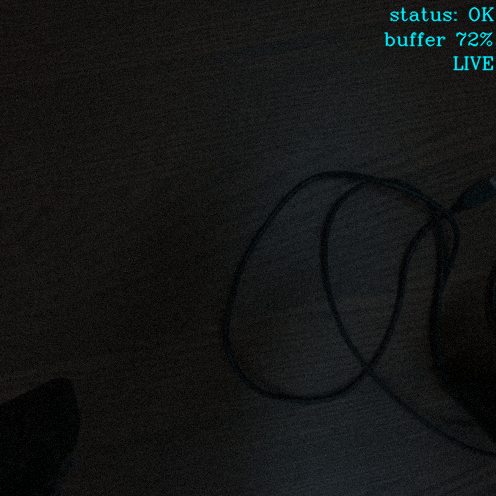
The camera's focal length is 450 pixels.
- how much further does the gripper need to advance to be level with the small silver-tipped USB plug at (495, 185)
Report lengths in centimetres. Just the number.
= 28.2
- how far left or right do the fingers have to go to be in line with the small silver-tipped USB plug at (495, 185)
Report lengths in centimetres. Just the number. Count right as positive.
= 15.7
